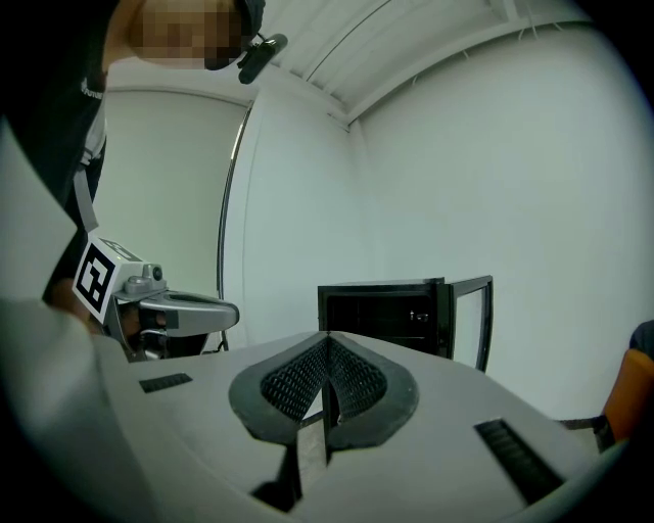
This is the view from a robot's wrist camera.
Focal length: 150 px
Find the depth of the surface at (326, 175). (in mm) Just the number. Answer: 1162
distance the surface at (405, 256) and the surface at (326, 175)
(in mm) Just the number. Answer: 881
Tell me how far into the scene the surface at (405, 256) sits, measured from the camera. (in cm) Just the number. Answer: 104
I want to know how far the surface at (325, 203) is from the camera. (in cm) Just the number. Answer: 112
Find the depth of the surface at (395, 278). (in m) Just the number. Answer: 1.07
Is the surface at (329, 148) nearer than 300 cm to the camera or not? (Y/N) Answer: Y.
